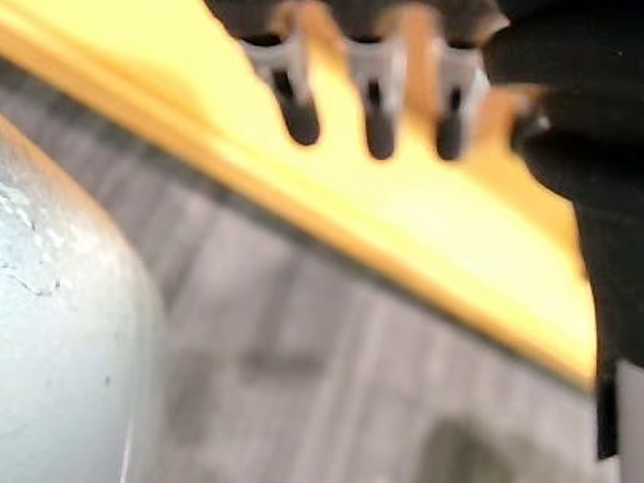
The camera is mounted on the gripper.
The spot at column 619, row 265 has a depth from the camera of 0.06 m.
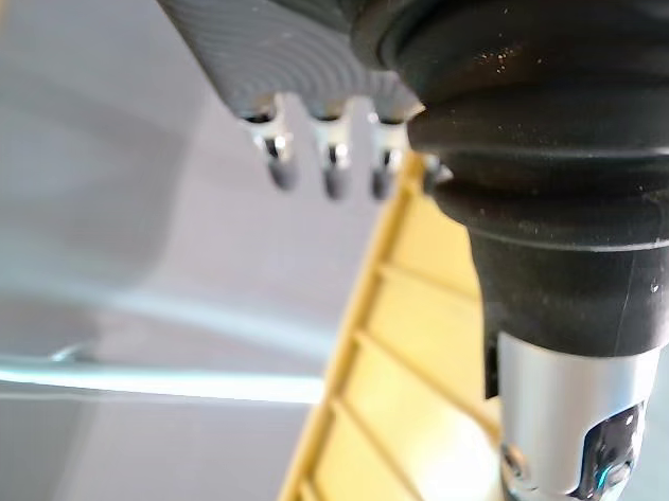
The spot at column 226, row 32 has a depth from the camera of 0.08 m.
